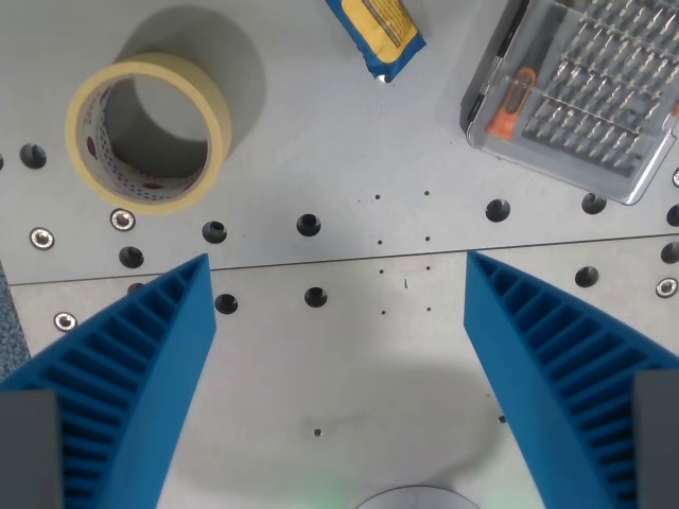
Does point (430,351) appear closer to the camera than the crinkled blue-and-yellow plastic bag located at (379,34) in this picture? no
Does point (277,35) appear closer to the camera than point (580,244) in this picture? yes
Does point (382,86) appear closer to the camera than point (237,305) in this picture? yes
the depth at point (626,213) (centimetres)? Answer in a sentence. The camera is separated from point (626,213) by 47.7 cm.
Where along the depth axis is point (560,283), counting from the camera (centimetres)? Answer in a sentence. The distance between the lens and point (560,283) is 50.0 cm.
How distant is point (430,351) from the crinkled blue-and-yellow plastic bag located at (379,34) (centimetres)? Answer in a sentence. The segment joining the crinkled blue-and-yellow plastic bag located at (379,34) and point (430,351) has a length of 25.3 cm.
